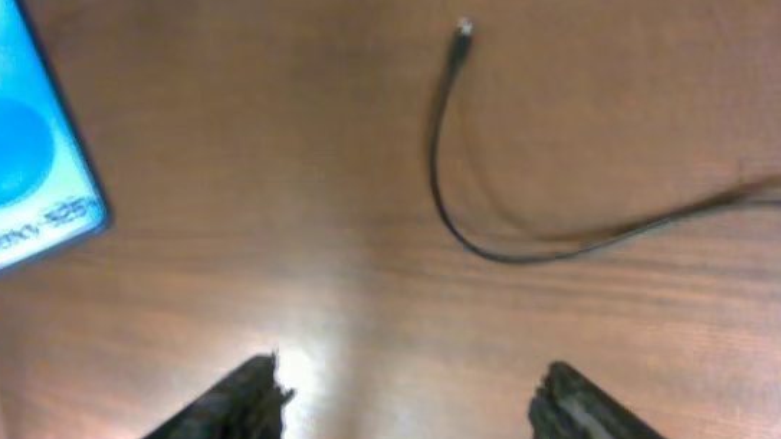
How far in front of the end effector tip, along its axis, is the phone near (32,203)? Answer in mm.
127
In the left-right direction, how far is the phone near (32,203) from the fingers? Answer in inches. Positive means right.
-7.1
